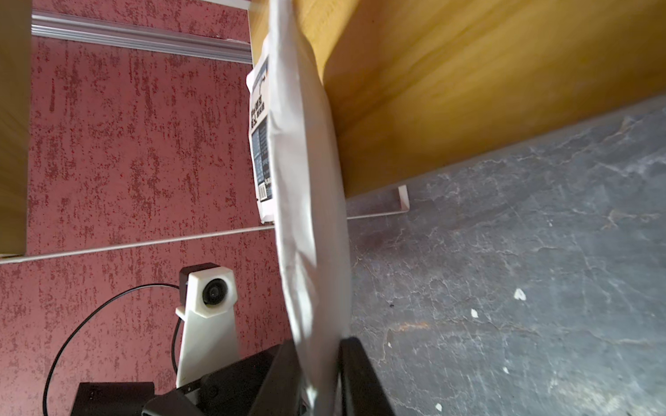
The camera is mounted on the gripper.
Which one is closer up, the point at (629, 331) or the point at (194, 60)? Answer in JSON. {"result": "point at (629, 331)"}
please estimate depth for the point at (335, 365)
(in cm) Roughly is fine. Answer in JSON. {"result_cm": 8}
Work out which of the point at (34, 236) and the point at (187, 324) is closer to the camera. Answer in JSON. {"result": "point at (187, 324)"}
